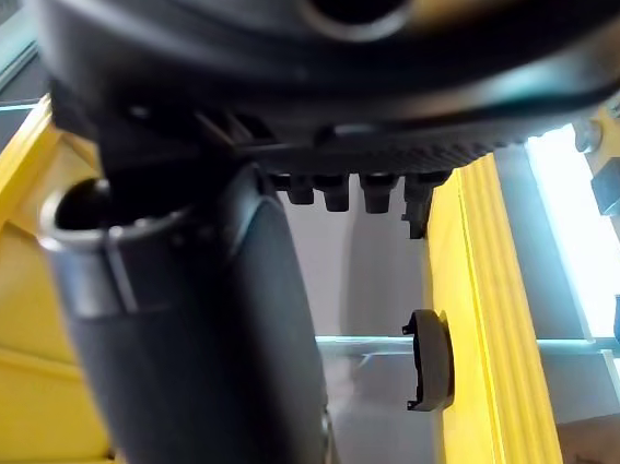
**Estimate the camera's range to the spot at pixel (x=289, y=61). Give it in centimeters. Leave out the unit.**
4.9

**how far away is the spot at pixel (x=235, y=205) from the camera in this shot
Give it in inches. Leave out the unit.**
2.1

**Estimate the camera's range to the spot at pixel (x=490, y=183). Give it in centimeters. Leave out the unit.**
37.4

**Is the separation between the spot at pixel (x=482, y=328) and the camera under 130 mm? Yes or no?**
no

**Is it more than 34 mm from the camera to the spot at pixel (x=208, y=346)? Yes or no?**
yes

